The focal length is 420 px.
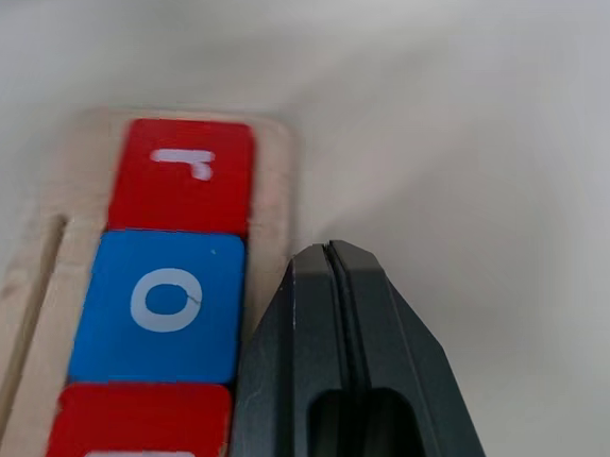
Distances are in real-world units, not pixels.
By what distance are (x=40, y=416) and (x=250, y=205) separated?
61 mm

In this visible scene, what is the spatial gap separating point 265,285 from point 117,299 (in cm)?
3.2

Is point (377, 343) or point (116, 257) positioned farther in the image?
point (116, 257)

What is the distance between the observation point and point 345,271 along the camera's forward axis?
0.247ft

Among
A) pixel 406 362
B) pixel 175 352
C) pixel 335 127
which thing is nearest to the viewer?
pixel 406 362

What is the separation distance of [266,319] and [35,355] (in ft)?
0.172

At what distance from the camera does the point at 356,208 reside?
0.111 meters

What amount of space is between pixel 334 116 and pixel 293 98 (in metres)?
0.013

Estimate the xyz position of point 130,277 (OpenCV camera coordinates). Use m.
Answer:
(-0.038, 0.011, 0.092)

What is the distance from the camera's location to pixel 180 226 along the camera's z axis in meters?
0.100

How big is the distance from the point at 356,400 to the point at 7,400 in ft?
0.232

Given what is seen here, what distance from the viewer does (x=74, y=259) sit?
0.097 metres

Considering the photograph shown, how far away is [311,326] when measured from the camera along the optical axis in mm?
64

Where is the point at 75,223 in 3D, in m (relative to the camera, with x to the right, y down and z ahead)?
(-0.055, -0.001, 0.101)

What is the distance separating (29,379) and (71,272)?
0.023m

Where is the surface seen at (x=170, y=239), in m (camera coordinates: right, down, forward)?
(-0.031, 0.003, 0.097)

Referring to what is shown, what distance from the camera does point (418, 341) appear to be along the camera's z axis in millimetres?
65

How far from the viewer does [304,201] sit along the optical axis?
11.0cm

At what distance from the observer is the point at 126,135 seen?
0.112 m

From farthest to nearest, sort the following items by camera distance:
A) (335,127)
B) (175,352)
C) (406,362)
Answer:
(335,127), (175,352), (406,362)

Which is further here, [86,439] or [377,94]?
[377,94]

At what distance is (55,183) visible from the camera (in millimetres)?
105
